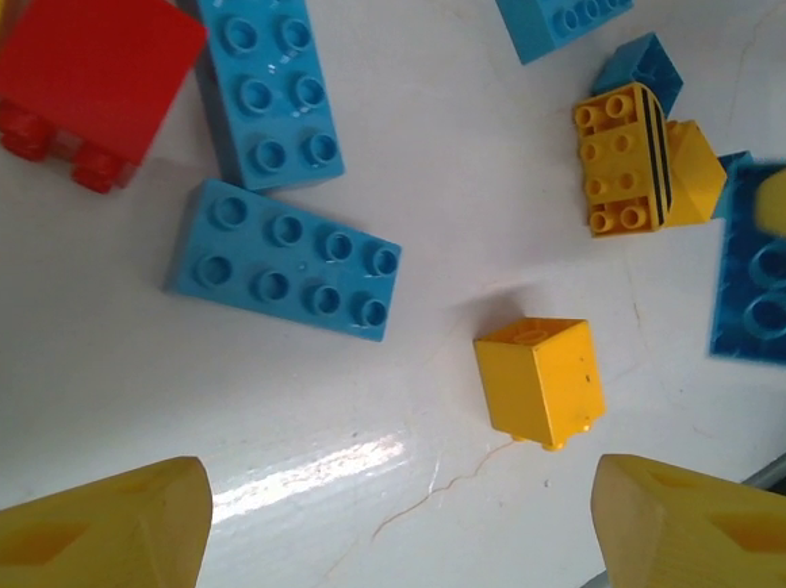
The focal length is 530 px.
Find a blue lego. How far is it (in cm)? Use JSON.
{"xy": [257, 69], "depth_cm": 14.6}
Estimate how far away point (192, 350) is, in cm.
15.3
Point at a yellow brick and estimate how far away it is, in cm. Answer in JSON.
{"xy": [698, 175], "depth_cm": 24.6}
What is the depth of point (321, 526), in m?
0.174
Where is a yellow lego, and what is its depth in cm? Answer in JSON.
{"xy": [536, 364], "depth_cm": 18.5}
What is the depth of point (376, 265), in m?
0.159
